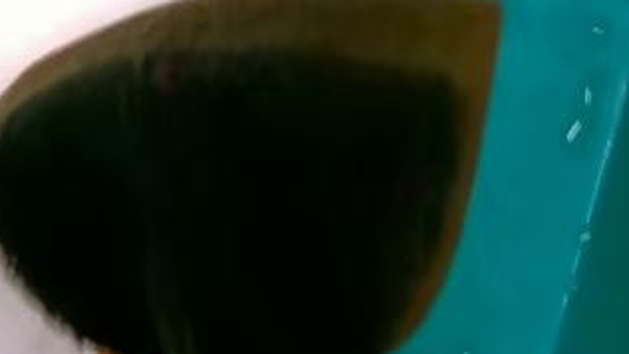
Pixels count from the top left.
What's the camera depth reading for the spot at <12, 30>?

12.1 cm

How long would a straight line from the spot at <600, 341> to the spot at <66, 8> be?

13.0 cm

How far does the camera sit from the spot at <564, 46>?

14.3 cm

